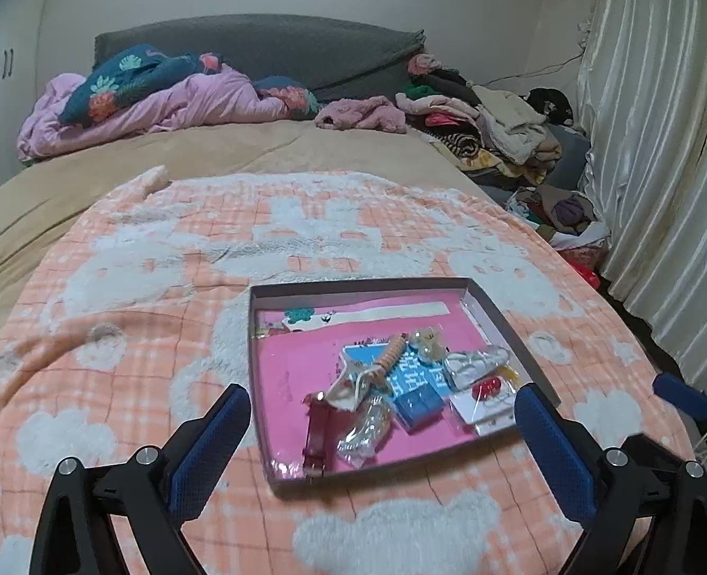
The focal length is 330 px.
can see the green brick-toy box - NO
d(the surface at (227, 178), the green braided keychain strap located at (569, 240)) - Not found
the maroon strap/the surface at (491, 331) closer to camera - The maroon strap
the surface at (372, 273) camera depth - 0.48 m
